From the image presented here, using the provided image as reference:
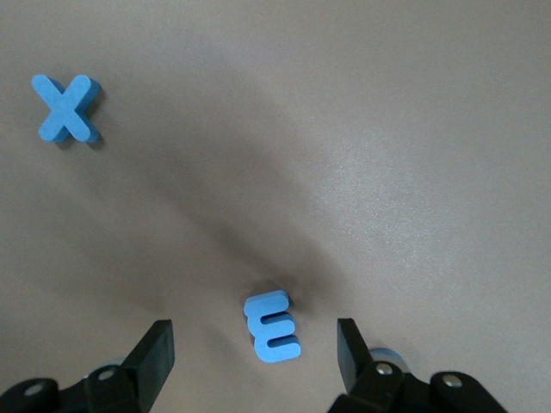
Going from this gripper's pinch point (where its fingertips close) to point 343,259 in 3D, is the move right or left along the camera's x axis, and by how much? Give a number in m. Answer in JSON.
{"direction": "right", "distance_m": 0.045}

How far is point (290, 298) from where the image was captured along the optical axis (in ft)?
0.577

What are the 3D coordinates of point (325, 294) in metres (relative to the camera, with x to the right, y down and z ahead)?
(0.025, 0.046, 0.175)

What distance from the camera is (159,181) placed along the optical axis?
0.170 meters

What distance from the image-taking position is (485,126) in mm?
162

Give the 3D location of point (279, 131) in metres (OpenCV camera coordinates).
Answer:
(0.001, -0.038, 0.165)

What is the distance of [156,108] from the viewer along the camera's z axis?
16.5 centimetres

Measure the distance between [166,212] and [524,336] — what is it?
0.655ft

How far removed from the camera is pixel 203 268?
0.175 m

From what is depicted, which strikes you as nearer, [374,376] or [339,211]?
[374,376]

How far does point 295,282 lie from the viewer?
175 millimetres

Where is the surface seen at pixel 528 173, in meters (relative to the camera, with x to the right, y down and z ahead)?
(0.125, -0.017, 0.165)

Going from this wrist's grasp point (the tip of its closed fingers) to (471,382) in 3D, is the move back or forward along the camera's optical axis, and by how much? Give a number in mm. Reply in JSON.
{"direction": "back", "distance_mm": 65}

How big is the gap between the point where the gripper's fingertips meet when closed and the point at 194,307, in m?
0.037

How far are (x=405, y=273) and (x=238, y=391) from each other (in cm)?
11.2

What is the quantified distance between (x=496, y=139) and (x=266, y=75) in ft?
0.386

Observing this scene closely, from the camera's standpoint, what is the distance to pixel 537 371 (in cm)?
17.7

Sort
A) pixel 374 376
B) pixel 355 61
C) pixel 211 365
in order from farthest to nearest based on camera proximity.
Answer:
pixel 211 365 > pixel 355 61 > pixel 374 376

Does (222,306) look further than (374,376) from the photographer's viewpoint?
Yes

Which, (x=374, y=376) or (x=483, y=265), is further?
(x=483, y=265)

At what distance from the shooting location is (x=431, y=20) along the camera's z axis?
0.157 meters

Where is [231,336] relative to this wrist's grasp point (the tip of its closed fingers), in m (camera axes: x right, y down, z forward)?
(-0.014, 0.010, 0.015)

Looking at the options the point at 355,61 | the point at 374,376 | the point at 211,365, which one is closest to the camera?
the point at 374,376

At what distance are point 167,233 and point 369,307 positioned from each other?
11.3 cm

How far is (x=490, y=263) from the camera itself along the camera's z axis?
171mm

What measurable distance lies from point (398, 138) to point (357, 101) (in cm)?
2.7

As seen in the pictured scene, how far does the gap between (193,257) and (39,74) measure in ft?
0.383
